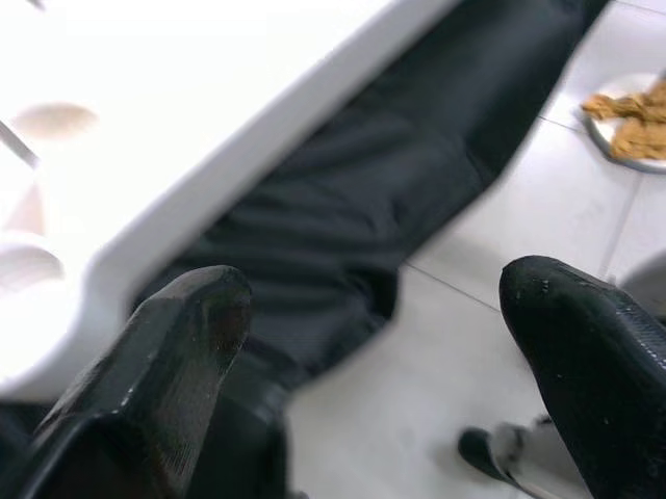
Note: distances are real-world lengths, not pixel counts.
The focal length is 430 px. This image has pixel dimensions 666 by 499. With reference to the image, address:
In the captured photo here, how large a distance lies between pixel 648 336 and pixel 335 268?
13.6 centimetres

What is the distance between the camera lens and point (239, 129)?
0.19 metres

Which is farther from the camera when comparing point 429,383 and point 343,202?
point 429,383

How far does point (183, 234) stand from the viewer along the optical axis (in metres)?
0.19

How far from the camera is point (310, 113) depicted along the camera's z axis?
0.698 feet

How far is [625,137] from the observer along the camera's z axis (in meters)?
1.03

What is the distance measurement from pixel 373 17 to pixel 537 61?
11.1 centimetres

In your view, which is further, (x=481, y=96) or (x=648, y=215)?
(x=648, y=215)

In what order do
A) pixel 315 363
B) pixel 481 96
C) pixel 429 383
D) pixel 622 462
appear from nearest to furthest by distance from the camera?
1. pixel 622 462
2. pixel 315 363
3. pixel 481 96
4. pixel 429 383

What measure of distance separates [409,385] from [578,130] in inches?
30.88

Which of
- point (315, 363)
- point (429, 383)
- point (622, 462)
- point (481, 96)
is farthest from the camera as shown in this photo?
point (429, 383)

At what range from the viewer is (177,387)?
6.4 cm

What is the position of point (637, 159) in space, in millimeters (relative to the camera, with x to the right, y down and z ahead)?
(721, -218, 1005)

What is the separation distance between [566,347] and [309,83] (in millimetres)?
170

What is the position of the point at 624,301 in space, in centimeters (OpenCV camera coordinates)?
(4.9, 0.9, 7.1)

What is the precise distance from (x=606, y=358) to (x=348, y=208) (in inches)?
5.78

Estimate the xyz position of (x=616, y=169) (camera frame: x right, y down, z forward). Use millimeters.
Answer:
(681, -196, 1021)

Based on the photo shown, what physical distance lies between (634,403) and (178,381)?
0.222 feet

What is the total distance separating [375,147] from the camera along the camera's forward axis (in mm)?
218

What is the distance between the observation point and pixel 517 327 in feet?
0.31

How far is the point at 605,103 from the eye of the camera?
3.471 feet

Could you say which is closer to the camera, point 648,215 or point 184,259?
point 184,259

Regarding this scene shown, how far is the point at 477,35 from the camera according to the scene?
0.25 m
